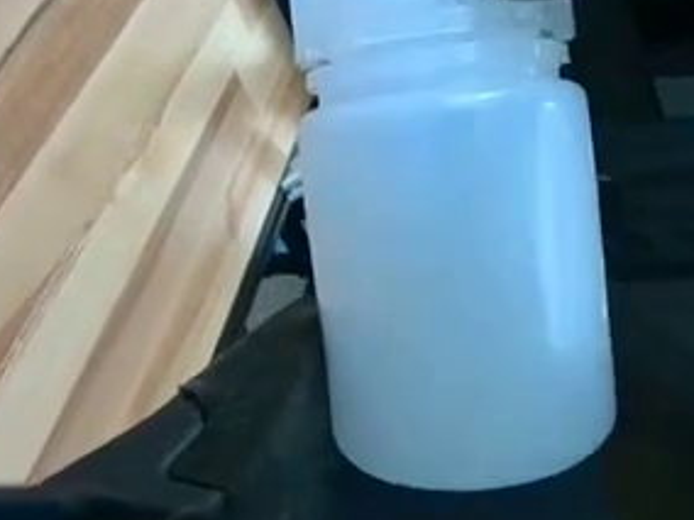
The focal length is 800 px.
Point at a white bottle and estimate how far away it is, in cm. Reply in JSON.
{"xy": [455, 203], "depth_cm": 8.3}
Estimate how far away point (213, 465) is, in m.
0.06
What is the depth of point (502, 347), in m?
0.08
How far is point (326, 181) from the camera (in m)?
0.09
